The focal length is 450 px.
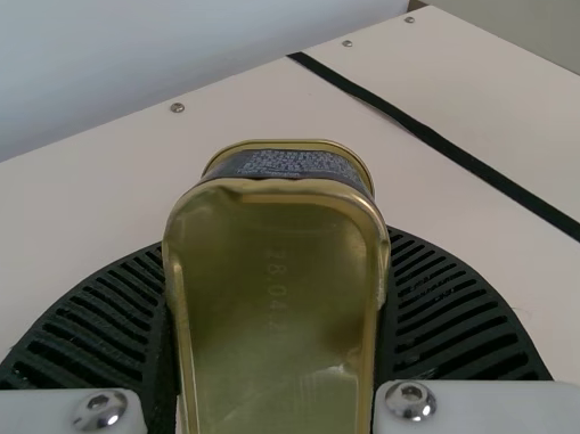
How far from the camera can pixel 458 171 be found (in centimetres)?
43.6

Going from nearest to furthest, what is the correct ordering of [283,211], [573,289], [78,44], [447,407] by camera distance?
1. [447,407]
2. [283,211]
3. [573,289]
4. [78,44]

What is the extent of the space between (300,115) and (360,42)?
19.7 cm

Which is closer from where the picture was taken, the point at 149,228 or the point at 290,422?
the point at 290,422

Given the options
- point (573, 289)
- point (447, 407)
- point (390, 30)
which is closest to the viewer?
point (447, 407)

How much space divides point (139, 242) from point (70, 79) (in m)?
0.194

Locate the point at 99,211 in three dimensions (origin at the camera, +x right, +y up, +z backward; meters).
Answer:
(-0.152, 0.004, -0.364)

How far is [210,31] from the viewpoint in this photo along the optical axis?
51.8cm

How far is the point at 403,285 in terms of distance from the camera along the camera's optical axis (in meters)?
0.104

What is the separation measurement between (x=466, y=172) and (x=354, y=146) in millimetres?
115

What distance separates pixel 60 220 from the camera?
354 mm

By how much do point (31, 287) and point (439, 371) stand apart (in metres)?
0.310

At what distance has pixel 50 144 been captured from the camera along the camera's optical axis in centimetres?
41.3

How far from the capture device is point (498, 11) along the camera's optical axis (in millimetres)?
772

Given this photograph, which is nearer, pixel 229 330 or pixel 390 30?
pixel 229 330

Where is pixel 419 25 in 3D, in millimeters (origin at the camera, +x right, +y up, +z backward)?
(193, 284, -656)

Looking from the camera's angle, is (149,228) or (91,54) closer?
(149,228)

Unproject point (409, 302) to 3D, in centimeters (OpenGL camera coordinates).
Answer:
(2.7, -1.9, -9.9)

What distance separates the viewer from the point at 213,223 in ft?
0.316

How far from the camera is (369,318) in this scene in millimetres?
101

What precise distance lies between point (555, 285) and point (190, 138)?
349mm

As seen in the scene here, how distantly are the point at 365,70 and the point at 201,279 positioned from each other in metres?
0.504

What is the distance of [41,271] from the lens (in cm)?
32.1
